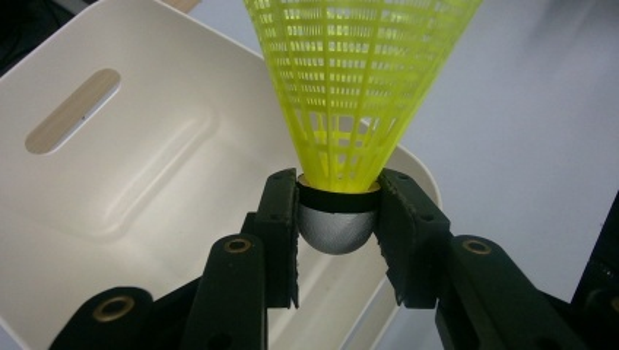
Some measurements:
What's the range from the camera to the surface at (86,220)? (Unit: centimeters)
28.4 cm
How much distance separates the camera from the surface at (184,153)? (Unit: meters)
0.328 m
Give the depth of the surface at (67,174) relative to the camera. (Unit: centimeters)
25.7 cm
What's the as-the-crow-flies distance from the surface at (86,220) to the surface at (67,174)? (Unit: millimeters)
50 mm
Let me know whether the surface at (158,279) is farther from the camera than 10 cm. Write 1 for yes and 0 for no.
1
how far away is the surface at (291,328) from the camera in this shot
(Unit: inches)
10.9 in
